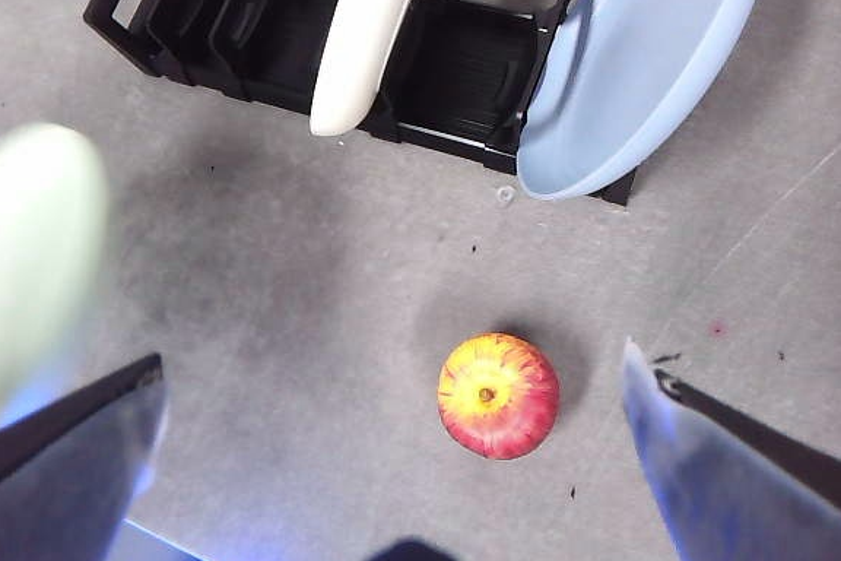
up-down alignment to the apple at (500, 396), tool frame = 137 millimeters down
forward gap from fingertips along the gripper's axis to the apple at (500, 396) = 193 millimeters
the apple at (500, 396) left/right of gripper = right
